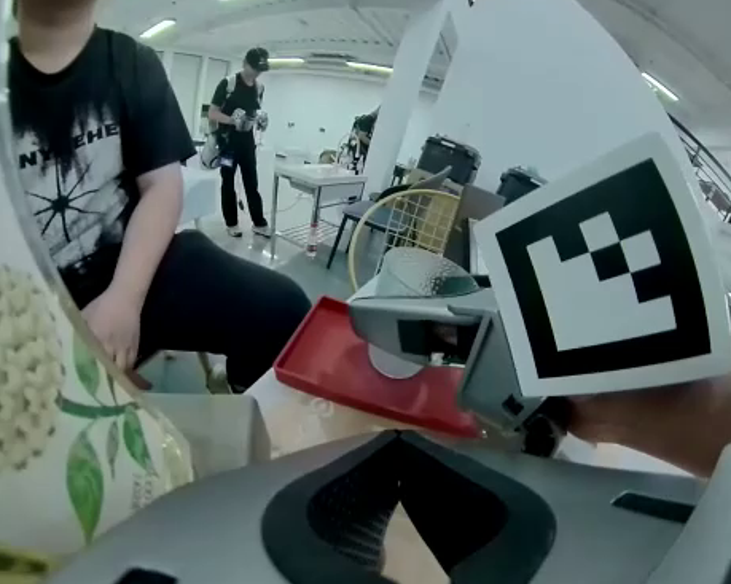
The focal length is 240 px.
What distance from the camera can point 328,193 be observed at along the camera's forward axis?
1671 mm

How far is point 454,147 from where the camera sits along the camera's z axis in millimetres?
1894

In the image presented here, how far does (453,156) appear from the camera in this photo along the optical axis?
194.6cm

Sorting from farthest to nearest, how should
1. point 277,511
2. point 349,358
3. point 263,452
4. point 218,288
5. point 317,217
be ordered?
point 317,217 → point 218,288 → point 349,358 → point 263,452 → point 277,511

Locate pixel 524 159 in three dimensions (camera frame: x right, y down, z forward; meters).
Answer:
(1.653, -1.465, 2.093)

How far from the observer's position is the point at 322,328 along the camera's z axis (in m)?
0.226

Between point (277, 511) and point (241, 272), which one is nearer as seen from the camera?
point (277, 511)

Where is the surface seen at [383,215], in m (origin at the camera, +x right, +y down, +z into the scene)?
(0.093, -0.428, 1.317)

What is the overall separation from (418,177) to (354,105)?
3030 millimetres

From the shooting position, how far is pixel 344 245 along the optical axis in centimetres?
184.6

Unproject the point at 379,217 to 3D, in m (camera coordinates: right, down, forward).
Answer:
(0.074, -0.412, 1.298)

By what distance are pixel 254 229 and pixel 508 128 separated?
277.7 cm

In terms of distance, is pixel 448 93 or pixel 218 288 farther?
pixel 448 93

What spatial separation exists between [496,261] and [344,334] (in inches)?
6.61

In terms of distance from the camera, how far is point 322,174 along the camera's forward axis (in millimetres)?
1627

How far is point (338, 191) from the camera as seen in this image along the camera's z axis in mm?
1766

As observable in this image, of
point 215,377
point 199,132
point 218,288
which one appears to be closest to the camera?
point 218,288

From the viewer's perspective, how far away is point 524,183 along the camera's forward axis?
1768mm

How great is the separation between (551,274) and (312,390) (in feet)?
0.545

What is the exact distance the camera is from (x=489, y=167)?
89.08 inches

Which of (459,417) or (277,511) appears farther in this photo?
(459,417)

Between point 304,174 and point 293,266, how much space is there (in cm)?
64.2

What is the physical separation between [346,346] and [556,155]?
3.075m
